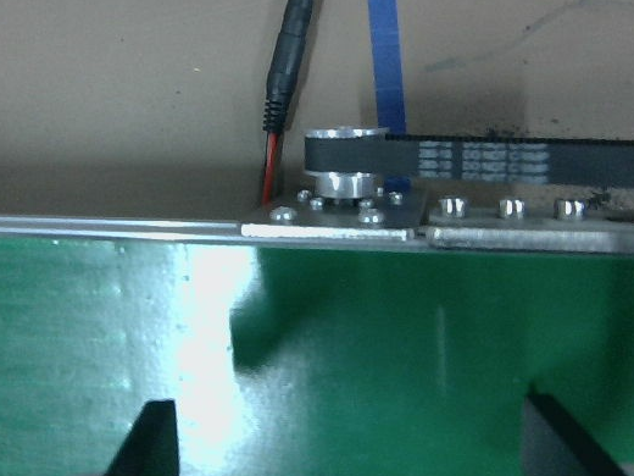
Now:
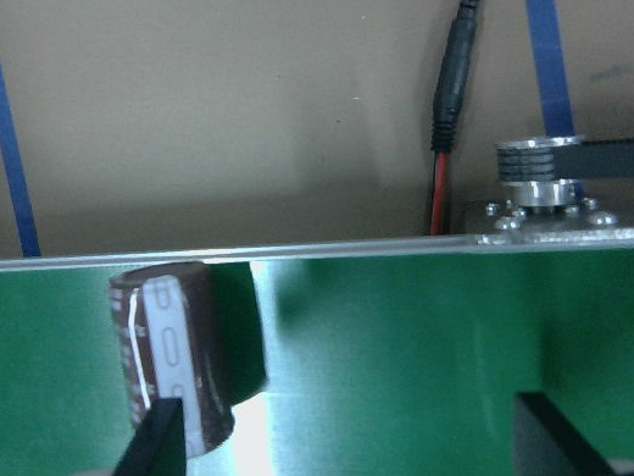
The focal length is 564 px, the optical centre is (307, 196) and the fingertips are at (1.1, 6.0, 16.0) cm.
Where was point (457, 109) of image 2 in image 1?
[290, 90]
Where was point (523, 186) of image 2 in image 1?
[322, 176]
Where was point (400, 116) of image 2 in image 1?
[239, 92]
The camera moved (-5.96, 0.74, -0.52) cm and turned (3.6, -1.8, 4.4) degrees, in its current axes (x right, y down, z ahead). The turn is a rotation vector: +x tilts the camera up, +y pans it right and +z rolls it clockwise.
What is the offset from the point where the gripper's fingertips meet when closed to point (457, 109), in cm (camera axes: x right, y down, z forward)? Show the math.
Same point in image 1: (290, 90)
Lens distortion: small
With the camera's turn undone = (290, 90) rotated by (-3.6, 1.8, -4.4) degrees = (301, 127)
Shift in x = 301 - 457 = -156 px
Pixels from centre = 301 - 307 = -6 px
Depth = (focal length · move right - pixels from centre · move ahead) / shift = (564 · (-5.96) - (-6) · (-0.52)) / (-156) = (-3361.44 - 3.12) / (-156) = -3364.56 / (-156) = 21.6 cm
Right of the camera = (x - centre x) · depth / focal length = (457 - 307) · 21.6 / 564 = 5.7 cm
Down from the camera = (y - centre y) · depth / focal length = (109 - 196) · 21.6 / 564 = -3.3 cm
From the fingertips = (right, down, depth) - fingertips = (5.7, -3.3, 21.6) - (1.1, 6.0, 16.0) = (4.6, -9.3, 5.6) cm
Would the fingertips close on that exact spot? no
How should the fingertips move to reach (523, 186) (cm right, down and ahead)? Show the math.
Same point in image 1: (322, 176)
Lens distortion: small
With the camera's turn undone = (322, 176) rotated by (-3.6, 1.8, -4.4) degrees = (340, 210)
Shift in x = 340 - 523 = -183 px
Pixels from centre = 340 - 307 = 33 px
Depth = (focal length · move right - pixels from centre · move ahead) / shift = (564 · (-5.96) - 33 · (-0.52)) / (-183) = (-3361.44 - (-17.16)) / (-183) = -3344.28 / (-183) = 18.3 cm
Right of the camera = (x - centre x) · depth / focal length = (523 - 307) · 18.3 / 564 = 7.0 cm
Down from the camera = (y - centre y) · depth / focal length = (186 - 196) · 18.3 / 564 = -0.3 cm
From the fingertips = (right, down, depth) - fingertips = (7.0, -0.3, 18.3) - (1.1, 6.0, 16.0) = (5.9, -6.3, 2.3) cm
Would the fingertips close on that exact spot? no
